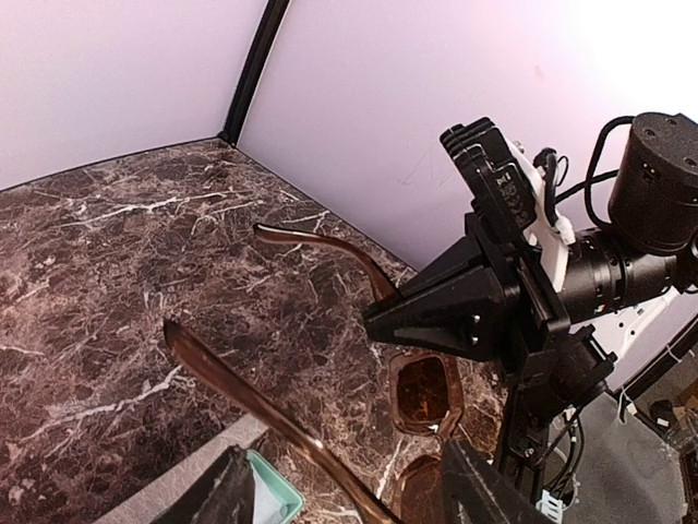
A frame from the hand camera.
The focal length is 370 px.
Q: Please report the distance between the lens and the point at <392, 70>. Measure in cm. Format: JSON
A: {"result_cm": 60}
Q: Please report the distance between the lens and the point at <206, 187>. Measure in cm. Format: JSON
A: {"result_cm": 57}
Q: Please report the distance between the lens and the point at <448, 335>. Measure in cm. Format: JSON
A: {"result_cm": 21}
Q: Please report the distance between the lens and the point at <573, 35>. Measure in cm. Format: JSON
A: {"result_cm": 43}
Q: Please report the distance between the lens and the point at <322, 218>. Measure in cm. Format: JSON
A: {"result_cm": 64}
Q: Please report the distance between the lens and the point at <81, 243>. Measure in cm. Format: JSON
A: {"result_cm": 37}
